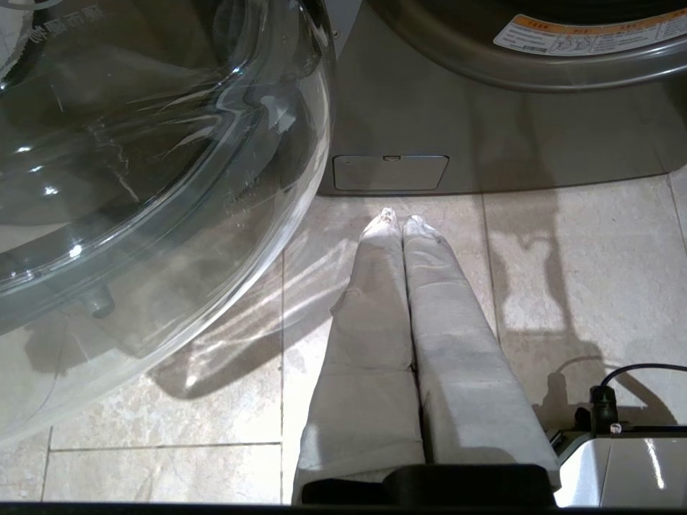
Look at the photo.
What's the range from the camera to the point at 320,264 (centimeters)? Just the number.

75.5

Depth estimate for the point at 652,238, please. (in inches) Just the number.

29.9

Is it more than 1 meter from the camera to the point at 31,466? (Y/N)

N.

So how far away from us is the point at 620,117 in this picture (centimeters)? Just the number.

57.6

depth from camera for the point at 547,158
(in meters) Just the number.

0.668

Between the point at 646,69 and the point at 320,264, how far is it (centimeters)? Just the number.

50.0

